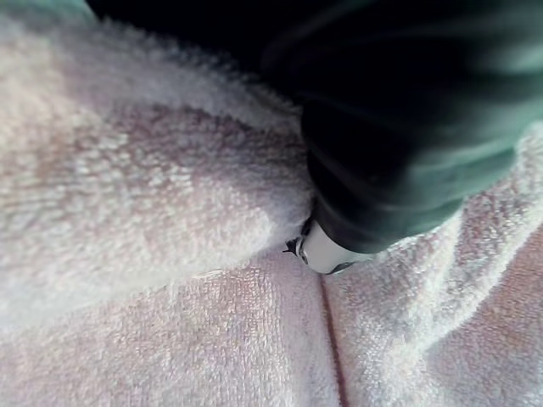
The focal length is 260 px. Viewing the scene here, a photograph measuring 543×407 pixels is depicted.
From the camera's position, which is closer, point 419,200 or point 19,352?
point 419,200

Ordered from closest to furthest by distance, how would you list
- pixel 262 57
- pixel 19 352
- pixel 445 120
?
1. pixel 445 120
2. pixel 262 57
3. pixel 19 352

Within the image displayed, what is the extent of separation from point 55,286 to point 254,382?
0.280 ft

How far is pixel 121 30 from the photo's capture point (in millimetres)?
76

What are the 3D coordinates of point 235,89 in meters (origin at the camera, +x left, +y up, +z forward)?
(0.014, 0.042, 0.086)

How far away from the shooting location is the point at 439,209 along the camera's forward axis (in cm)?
7.3

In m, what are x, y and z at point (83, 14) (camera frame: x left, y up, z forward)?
(0.056, 0.057, 0.073)

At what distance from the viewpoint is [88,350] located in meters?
0.105

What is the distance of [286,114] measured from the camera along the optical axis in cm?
8.7

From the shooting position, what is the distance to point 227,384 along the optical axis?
108 mm

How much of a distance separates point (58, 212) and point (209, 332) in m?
0.072

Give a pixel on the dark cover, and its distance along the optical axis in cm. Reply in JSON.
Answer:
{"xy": [400, 153], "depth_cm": 5.8}

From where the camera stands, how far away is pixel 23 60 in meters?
0.073

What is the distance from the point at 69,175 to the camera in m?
0.085

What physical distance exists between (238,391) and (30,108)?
0.126 metres

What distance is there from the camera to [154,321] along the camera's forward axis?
0.356 feet

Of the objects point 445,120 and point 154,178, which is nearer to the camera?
point 445,120

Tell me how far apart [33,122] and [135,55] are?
0.039 m
